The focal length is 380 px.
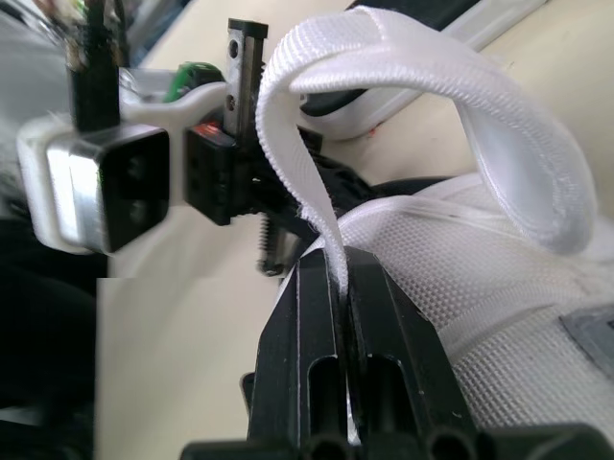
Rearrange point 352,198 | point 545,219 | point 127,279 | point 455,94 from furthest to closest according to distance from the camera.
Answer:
point 127,279, point 352,198, point 545,219, point 455,94

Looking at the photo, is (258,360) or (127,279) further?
(127,279)

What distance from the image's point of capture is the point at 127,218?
13.7 cm

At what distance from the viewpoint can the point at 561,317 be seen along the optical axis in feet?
0.257

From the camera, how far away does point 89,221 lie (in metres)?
0.126

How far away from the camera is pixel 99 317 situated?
0.307 metres

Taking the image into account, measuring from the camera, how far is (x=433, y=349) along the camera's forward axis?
64 millimetres

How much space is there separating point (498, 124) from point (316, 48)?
0.117 feet

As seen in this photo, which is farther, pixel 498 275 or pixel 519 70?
pixel 519 70

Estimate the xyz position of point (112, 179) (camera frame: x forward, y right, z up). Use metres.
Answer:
(0.123, -0.065, 0.017)

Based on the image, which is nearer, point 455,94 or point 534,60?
point 455,94

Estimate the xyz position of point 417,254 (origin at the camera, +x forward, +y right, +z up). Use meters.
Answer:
(0.098, 0.028, -0.006)

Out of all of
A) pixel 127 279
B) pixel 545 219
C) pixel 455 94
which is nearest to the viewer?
pixel 455 94

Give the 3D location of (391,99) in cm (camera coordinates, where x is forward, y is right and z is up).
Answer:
(19.3, 4.3, 6.8)

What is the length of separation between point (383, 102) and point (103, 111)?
0.428ft

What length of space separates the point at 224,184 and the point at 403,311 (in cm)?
10.6

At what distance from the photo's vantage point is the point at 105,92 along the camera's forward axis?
0.127 metres

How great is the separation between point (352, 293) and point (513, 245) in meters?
0.046

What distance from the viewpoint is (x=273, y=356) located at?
0.208 feet

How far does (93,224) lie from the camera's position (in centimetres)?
12.6

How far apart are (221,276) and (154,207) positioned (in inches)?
3.40

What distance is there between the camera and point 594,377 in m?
0.073
